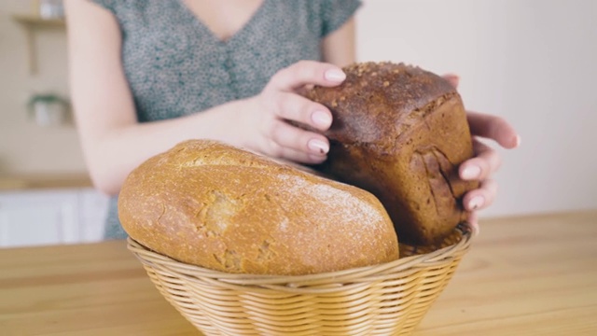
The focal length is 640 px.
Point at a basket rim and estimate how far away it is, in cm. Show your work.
Pixel: (303, 278)
Edge pixels: (141, 261), (468, 245)
Apparent size = sqrt((468 - 141)^2 + (261 - 245)^2) = 327 px
Real size ≈ 27.0 cm
Distance from the camera = focal length * real size / apparent size = 640 * 27.0 / 327 = 52.8 cm
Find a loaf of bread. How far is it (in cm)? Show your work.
Pixel: (250, 213)
Edge pixels: (121, 190), (395, 238)
Apparent size = sqrt((395 - 121)^2 + (238 - 190)^2) = 278 px
Real size ≈ 23.8 cm
Distance from the camera = focal length * real size / apparent size = 640 * 23.8 / 278 = 54.8 cm
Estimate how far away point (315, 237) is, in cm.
53.4
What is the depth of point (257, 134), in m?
0.715
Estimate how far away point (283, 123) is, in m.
0.670
